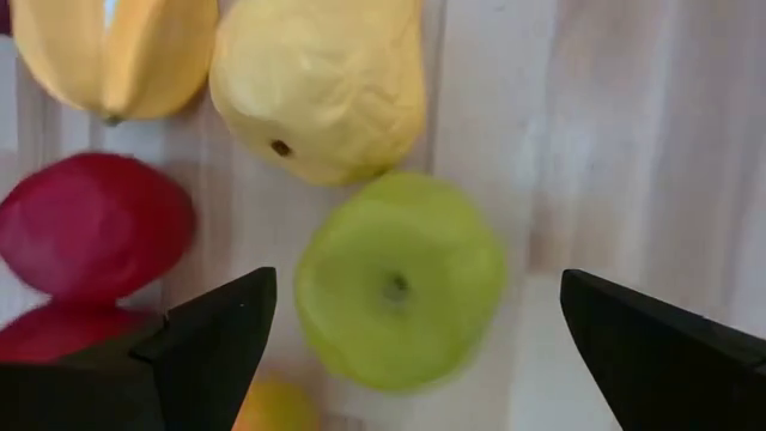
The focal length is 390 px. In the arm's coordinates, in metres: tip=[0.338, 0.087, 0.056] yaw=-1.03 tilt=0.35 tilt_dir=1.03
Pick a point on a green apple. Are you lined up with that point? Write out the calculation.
Green apple: at (384, 244)
Going straight down, the gripper lands at: (421, 279)
Gap right in the picture ≈ -0.010 m
Gap up in the picture ≈ 0.010 m
Picture right, in the arm's axes = (cos(yaw), sin(yaw)) = (cos(-1.03), sin(-1.03)) = (0.515, -0.857)
Picture up, in the arm's axes = (-sin(yaw), cos(yaw)) = (0.857, 0.515)
Move = gap right × picture right + gap up × picture up = -0.010 × (0.515, -0.857) + 0.010 × (0.857, 0.515) = (0.003, 0.014) m
Target = tip + move = (0.338, 0.087) + (0.003, 0.014) = (0.341, 0.101) m
Distance to move = √(0.003² + 0.014²) = 0.014 m
Lined up (within 0.02 m)? 0.014 < 0.02, so yes
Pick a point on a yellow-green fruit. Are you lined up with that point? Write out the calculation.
Yellow-green fruit: at (278, 408)
Going straight down, the gripper lands at: (421, 279)
Gap right in the picture ≈ -0.059 m
Gap up in the picture ≈ -0.061 m
Picture right, in the arm's axes = (cos(yaw), sin(yaw)) = (cos(-1.03), sin(-1.03)) = (0.515, -0.857)
Picture up, in the arm's axes = (-sin(yaw), cos(yaw)) = (0.857, 0.515)
Move = gap right × picture right + gap up × picture up = -0.059 × (0.515, -0.857) + (-0.061) × (0.857, 0.515) = (-0.083, 0.019) m
Target = tip + move = (0.338, 0.087) + (-0.083, 0.019) = (0.255, 0.106) m
Distance to move = √((-0.083)² + 0.019²) = 0.085 m
Lined up (within 0.02 m)? 0.085 ≥ 0.02, so no
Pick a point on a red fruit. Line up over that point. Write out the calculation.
Red fruit: at (97, 214)
Going straight down, the gripper lands at: (421, 279)
Gap right in the picture ≈ -0.126 m
Gap up in the picture ≈ 0.016 m
Picture right, in the arm's axes = (cos(yaw), sin(yaw)) = (cos(-1.03), sin(-1.03)) = (0.515, -0.857)
Picture up, in the arm's axes = (-sin(yaw), cos(yaw)) = (0.857, 0.515)
Move = gap right × picture right + gap up × picture up = -0.126 × (0.515, -0.857) + 0.016 × (0.857, 0.515) = (-0.051, 0.116) m
Target = tip + move = (0.338, 0.087) + (-0.051, 0.116) = (0.287, 0.203) m
Distance to move = √((-0.051)² + 0.116²) = 0.127 m
Lined up before the move (within 0.02 m)? 0.127 ≥ 0.02, so no
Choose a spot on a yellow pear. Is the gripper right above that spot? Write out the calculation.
Yellow pear: at (317, 90)
Going straight down, the gripper lands at: (421, 279)
Gap right in the picture ≈ -0.030 m
Gap up in the picture ≈ 0.054 m
Picture right, in the arm's axes = (cos(yaw), sin(yaw)) = (cos(-1.03), sin(-1.03)) = (0.515, -0.857)
Picture up, in the arm's axes = (-sin(yaw), cos(yaw)) = (0.857, 0.515)
Move = gap right × picture right + gap up × picture up = -0.030 × (0.515, -0.857) + 0.054 × (0.857, 0.515) = (0.031, 0.054) m
Target = tip + move = (0.338, 0.087) + (0.031, 0.054) = (0.369, 0.141) m
Distance to move = √(0.031² + 0.054²) = 0.062 m
Lined up (within 0.02 m)? 0.062 ≥ 0.02, so no
